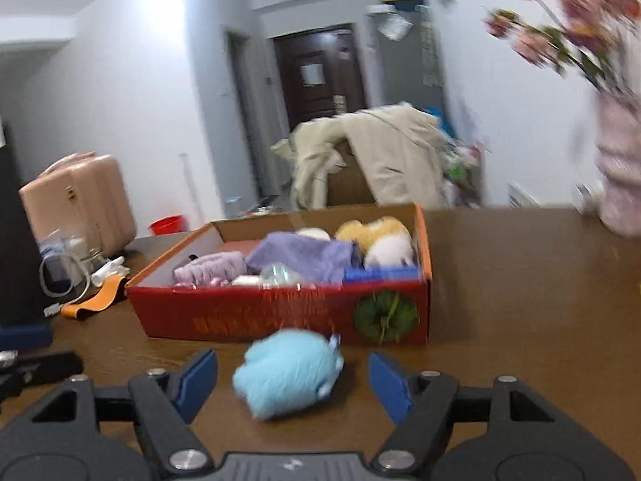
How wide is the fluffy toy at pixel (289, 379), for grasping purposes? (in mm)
93 mm.

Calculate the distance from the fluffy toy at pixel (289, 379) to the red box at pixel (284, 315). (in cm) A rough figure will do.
8 cm.

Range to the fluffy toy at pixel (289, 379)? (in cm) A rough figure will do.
26 cm.

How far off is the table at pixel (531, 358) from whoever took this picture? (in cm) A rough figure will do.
25 cm.

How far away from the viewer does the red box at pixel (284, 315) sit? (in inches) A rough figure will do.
13 in.

